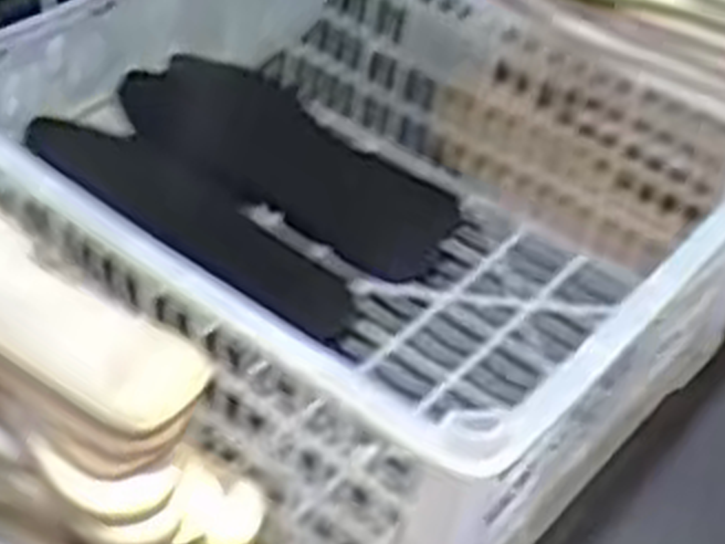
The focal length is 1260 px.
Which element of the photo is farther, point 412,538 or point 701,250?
point 701,250

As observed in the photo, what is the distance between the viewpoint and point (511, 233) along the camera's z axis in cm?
77.9

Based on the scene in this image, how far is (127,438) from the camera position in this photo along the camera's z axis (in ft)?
1.61

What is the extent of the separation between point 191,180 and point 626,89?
28.0 centimetres

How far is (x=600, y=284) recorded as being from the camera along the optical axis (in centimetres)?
75.4

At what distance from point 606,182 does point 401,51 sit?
6.12 inches

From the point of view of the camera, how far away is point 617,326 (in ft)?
1.83

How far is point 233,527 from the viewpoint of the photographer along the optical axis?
0.55 meters

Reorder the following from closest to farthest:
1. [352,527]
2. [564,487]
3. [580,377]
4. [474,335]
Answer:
[580,377]
[352,527]
[564,487]
[474,335]

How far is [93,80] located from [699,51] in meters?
0.39

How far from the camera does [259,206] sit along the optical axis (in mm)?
789

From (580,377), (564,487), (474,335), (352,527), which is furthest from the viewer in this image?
(474,335)

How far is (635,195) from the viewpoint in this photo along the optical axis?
0.75 metres

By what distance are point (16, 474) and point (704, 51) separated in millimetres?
421

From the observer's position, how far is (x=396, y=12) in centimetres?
79.6

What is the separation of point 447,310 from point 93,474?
0.29m

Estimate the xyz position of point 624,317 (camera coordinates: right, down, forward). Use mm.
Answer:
(116, 20, 566)

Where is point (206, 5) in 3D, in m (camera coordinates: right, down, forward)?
(-0.107, -0.182, 0.864)

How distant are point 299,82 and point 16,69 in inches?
7.67

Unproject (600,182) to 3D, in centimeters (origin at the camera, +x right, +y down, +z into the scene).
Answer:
(14.2, -5.3, 76.2)

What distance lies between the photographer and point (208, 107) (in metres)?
0.86

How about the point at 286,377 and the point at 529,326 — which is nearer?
the point at 286,377

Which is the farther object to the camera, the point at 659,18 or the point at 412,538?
the point at 659,18
